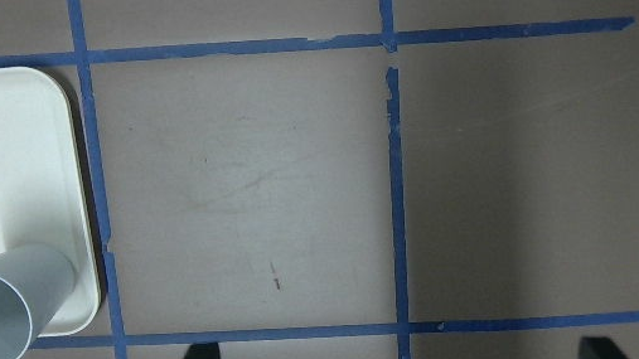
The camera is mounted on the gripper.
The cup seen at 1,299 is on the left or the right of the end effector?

Left.

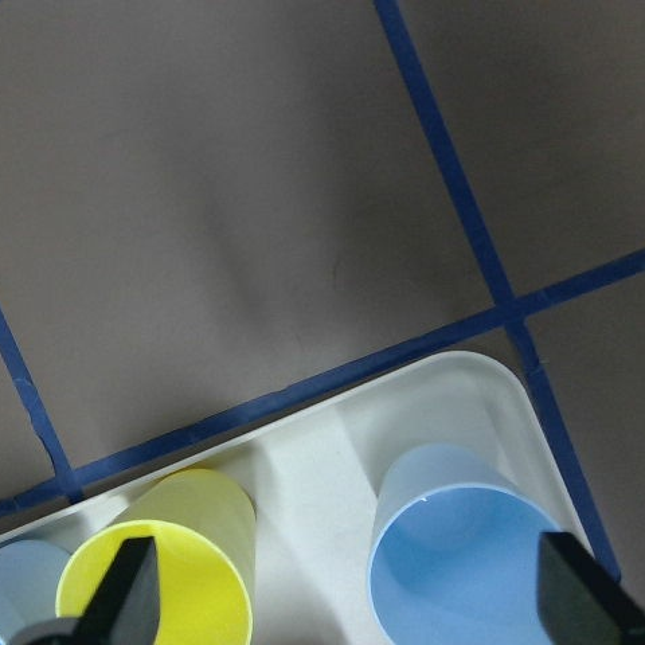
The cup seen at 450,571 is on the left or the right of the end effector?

Right.

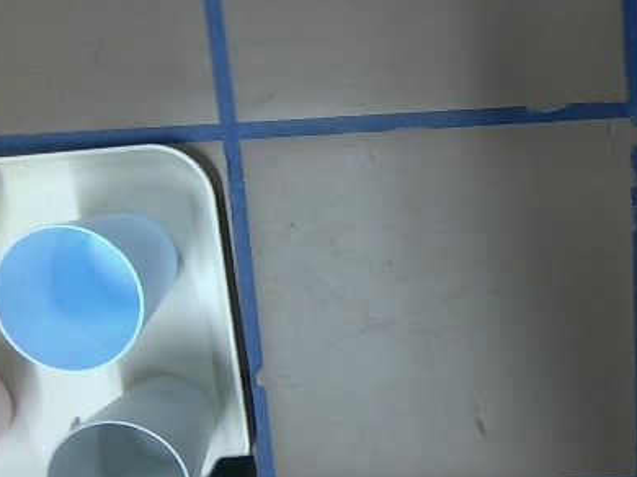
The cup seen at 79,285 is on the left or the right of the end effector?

Left.

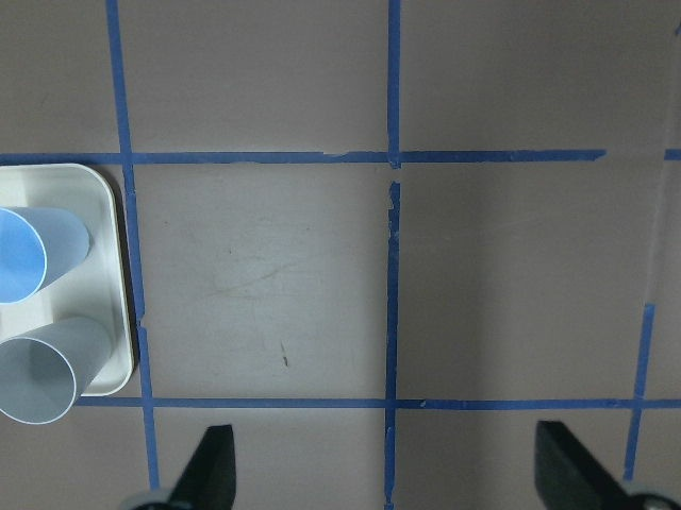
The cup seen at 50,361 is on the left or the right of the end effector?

Left.

